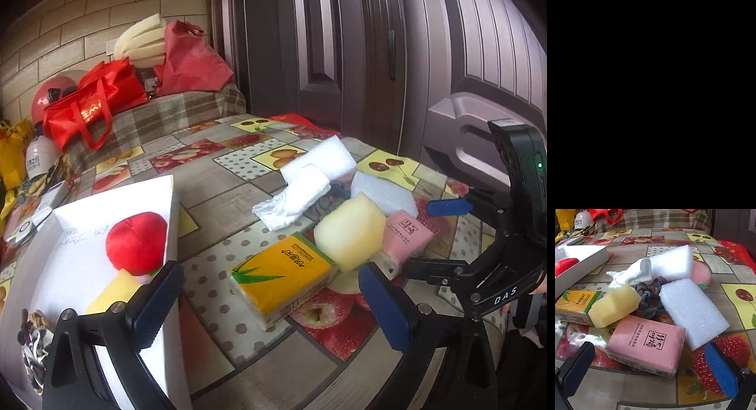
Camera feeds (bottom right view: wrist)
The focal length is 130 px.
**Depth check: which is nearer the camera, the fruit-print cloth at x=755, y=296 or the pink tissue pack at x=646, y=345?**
the pink tissue pack

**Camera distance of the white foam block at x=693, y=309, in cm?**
14.5 cm

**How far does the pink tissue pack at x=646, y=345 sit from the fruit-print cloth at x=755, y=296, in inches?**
9.2 in

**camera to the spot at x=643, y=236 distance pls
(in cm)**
49.8 cm

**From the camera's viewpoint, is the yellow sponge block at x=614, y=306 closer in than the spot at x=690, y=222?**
yes

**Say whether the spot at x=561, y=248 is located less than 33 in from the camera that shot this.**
yes

